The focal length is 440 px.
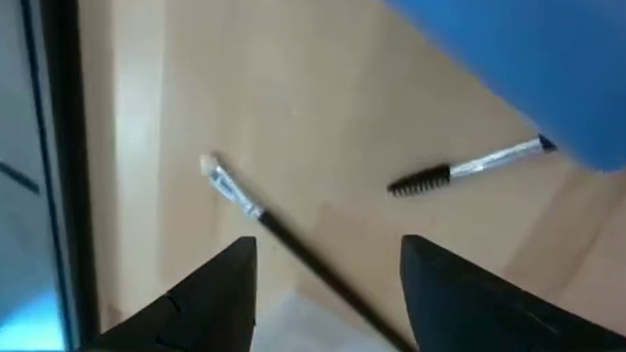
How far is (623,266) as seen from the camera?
0.146 metres

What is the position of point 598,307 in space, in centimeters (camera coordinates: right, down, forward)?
(9.9, 4.6, 15.6)

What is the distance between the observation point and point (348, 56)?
156 millimetres

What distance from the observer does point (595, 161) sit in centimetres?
11.0

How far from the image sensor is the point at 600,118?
0.104 m

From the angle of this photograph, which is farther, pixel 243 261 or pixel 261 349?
pixel 261 349

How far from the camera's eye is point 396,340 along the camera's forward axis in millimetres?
204

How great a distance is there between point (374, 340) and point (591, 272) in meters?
0.099

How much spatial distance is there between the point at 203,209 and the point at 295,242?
0.172ft

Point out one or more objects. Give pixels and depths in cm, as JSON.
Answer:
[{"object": "dark-handled brush", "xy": [311, 262], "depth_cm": 20.5}]

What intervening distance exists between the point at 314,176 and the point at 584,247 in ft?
0.325

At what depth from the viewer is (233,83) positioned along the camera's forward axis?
0.182 m

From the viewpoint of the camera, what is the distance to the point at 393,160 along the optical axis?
0.544 ft

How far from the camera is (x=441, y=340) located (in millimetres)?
86

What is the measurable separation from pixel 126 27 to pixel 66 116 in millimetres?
71

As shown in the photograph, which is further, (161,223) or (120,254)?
(120,254)

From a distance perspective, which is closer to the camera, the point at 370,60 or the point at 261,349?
the point at 370,60

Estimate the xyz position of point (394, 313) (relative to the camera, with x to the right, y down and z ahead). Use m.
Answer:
(0.036, 0.061, 0.199)
